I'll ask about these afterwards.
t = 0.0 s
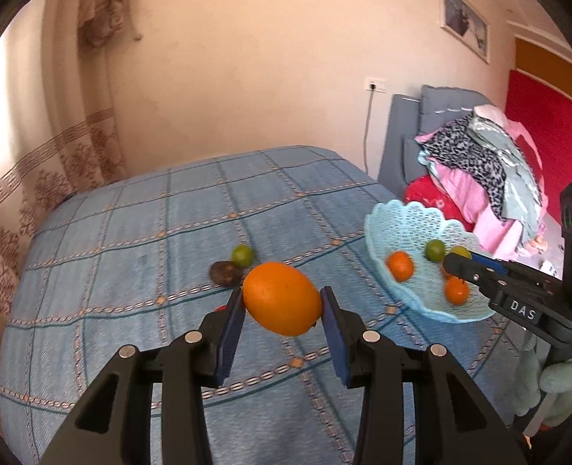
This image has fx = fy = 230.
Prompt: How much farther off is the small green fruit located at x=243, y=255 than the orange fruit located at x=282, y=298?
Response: ~0.181 metres

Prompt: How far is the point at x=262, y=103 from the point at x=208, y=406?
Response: ~1.262 metres

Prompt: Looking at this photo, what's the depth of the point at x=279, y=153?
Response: ~0.588 metres

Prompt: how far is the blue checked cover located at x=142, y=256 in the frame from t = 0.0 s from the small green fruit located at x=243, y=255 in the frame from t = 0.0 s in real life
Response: ~0.163 metres

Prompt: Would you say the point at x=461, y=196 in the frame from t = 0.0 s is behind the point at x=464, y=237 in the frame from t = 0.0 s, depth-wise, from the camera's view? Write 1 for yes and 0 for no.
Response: 1

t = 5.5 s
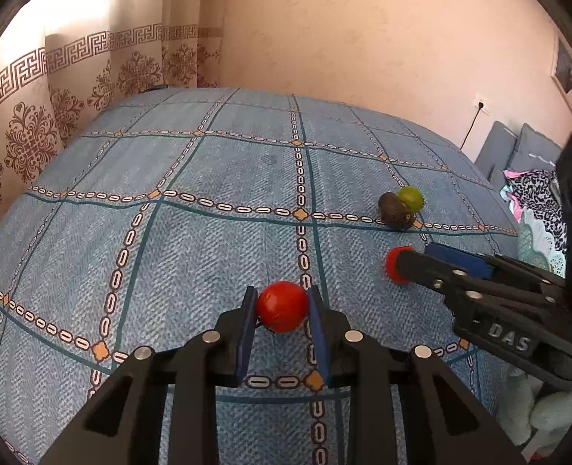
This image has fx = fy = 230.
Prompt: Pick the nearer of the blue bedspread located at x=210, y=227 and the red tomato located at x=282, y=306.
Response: the red tomato

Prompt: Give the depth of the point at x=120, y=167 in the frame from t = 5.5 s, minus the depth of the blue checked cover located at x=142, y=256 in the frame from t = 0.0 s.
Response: -0.104 metres

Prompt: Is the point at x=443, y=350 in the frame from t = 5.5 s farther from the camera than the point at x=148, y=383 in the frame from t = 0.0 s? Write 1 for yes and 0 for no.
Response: 1

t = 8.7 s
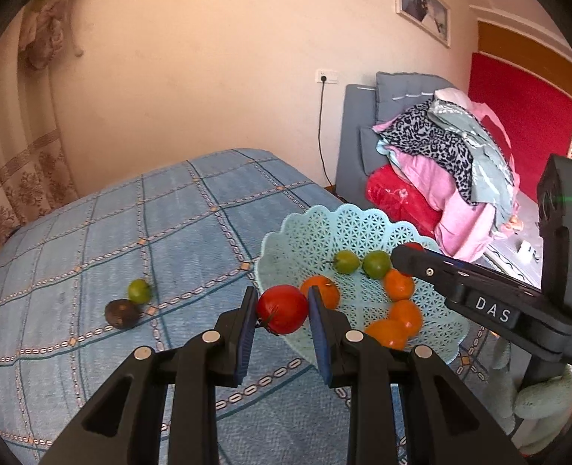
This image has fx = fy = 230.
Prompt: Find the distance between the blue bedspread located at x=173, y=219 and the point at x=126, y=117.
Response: ~0.917 metres

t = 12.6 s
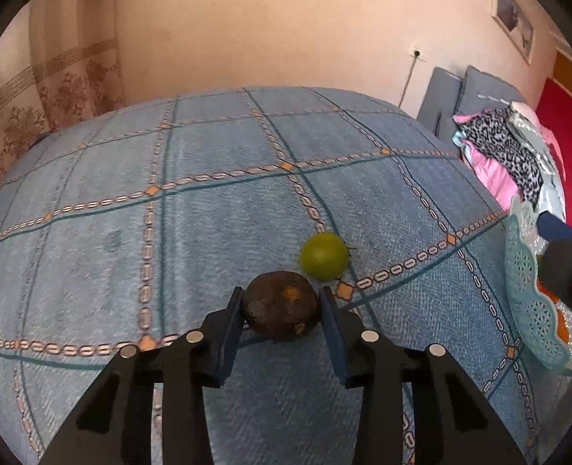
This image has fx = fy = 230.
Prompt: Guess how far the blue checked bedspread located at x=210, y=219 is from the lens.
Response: ~0.163 metres

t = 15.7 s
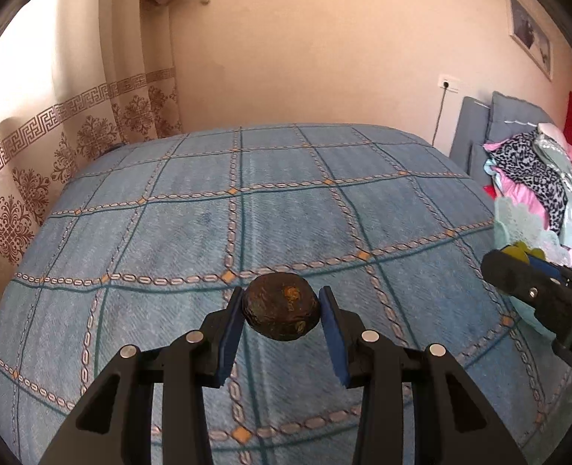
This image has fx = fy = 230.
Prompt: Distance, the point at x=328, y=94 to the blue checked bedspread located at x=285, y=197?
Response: ~1.007 metres

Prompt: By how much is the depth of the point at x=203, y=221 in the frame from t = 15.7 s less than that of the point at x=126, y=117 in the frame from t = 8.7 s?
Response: 0.565 metres

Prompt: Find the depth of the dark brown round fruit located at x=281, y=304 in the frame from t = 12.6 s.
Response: ~0.102 metres

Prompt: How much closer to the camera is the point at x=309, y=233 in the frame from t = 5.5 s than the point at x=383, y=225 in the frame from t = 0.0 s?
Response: 0.127 metres

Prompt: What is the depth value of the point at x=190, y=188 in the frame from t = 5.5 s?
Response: ~0.186 metres

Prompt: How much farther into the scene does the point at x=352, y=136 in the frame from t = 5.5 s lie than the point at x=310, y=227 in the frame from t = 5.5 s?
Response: ~0.137 metres

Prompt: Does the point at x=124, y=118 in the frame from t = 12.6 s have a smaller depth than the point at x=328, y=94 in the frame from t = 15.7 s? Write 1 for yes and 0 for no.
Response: 1

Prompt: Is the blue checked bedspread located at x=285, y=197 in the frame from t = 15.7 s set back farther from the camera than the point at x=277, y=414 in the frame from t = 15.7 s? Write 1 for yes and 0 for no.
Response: 1

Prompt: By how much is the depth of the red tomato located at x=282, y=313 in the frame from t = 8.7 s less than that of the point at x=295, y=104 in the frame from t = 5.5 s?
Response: 0.285 metres

